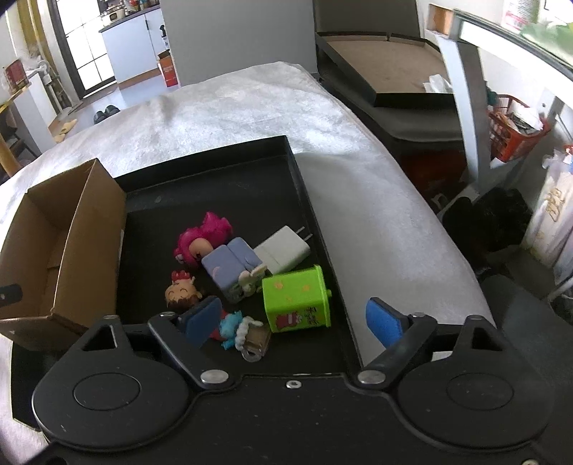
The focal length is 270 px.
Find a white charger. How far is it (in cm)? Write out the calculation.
Position in the image: (283, 250)
Opposite edges: (271, 236), (295, 266)
Size in pixels = sqrt((295 - 271)**2 + (266 - 236)**2) = 38 px
Real size ~ 3.8 cm
Distance from the camera = focal length * real size / size in pixels = 270 * 3.8 / 38 = 27.0 cm
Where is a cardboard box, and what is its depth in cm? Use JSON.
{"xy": [78, 260], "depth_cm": 18.3}
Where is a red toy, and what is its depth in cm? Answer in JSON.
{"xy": [197, 241], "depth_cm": 24.9}
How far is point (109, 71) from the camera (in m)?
2.034
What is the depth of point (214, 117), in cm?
46.0
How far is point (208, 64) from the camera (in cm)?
127.6
